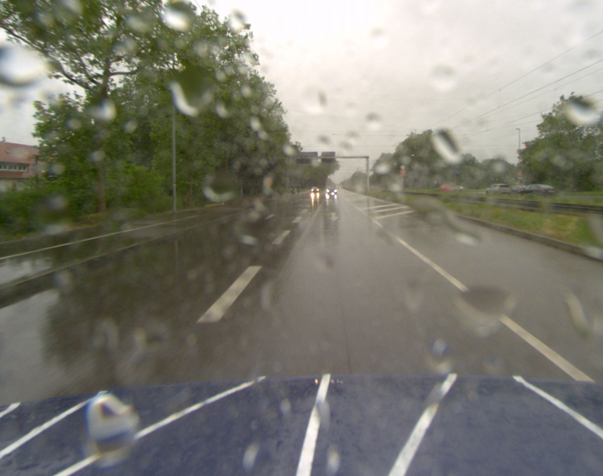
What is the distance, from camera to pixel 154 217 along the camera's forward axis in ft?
64.4

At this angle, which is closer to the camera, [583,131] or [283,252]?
[283,252]

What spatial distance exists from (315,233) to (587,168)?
47104 mm

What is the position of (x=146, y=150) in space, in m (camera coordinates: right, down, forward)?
(-15.80, -9.14, 38.72)

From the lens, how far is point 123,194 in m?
19.9

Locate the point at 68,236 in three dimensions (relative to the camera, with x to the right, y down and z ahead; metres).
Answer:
(-7.78, -0.14, 13.27)

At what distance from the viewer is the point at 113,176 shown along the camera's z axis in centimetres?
1702

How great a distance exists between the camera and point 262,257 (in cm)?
904

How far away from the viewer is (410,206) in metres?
23.9

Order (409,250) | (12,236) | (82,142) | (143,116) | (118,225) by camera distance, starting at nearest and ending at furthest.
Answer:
(409,250), (12,236), (118,225), (82,142), (143,116)

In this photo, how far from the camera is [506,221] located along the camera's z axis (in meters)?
11.3

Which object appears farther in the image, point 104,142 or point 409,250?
point 104,142

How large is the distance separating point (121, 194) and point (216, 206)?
900 centimetres

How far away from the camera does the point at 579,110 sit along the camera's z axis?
4288 cm

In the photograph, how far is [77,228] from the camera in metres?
14.9

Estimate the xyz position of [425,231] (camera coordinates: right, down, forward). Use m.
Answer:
(4.12, -0.25, 12.06)

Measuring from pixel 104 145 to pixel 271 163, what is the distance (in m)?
27.6

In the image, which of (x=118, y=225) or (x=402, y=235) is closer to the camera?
(x=402, y=235)

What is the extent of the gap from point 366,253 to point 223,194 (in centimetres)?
2751

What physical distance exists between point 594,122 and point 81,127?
53519 millimetres

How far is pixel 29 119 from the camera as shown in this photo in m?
14.9

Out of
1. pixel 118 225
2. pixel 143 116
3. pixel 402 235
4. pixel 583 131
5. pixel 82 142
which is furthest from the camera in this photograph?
pixel 583 131

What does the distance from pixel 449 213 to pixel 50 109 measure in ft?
54.8
